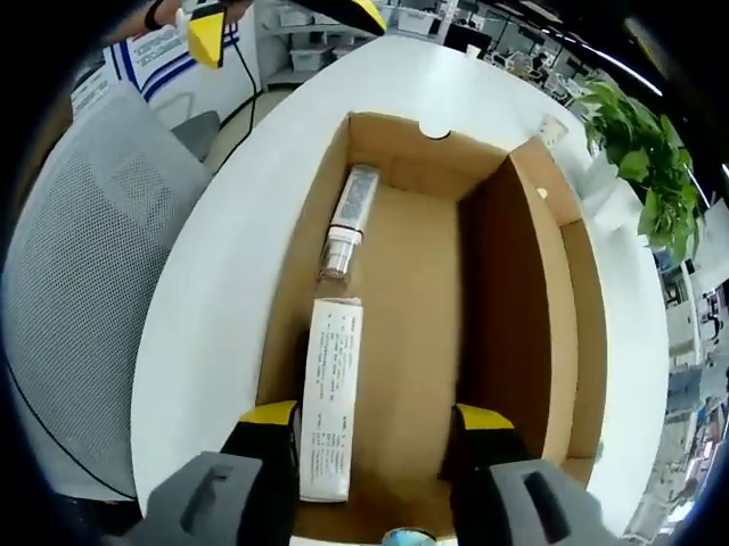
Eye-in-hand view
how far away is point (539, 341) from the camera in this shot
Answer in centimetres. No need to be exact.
about 12 centimetres
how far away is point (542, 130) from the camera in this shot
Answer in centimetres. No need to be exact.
about 34 centimetres
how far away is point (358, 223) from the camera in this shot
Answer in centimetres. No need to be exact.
about 19 centimetres
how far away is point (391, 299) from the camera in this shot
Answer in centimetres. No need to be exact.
about 20 centimetres
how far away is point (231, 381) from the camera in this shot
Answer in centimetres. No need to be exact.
about 16 centimetres
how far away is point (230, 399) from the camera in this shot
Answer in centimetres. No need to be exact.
about 16 centimetres
